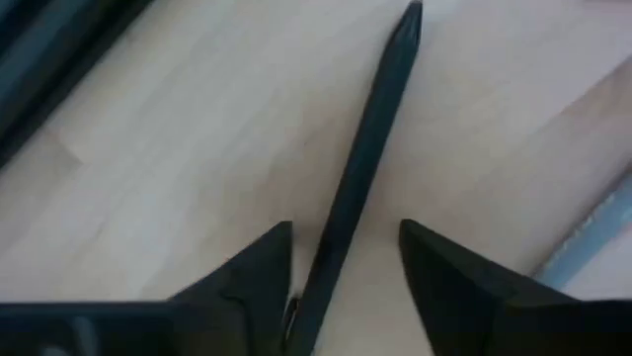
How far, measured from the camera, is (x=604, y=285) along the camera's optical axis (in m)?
0.107

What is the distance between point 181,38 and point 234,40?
16mm

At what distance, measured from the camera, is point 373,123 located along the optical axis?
0.095m

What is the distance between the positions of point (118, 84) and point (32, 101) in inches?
0.99

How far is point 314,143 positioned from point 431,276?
2.00 inches

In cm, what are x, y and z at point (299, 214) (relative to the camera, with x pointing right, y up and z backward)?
(-0.6, -1.1, -10.6)

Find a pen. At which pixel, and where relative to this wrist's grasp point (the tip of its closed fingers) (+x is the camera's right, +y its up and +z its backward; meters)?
[365, 158], offset (0.004, 0.026, 0.012)

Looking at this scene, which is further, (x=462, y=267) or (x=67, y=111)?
(x=67, y=111)

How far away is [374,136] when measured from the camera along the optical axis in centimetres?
9.6

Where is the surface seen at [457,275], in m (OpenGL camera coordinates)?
(0.031, -0.021, -0.070)

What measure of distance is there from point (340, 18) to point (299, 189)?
53mm

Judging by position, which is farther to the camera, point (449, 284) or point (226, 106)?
point (226, 106)

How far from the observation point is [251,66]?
9.6cm

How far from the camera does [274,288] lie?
7.8 centimetres

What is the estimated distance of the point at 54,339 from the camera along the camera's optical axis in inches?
1.41

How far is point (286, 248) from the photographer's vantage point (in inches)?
3.57

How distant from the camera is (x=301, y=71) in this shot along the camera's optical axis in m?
0.096
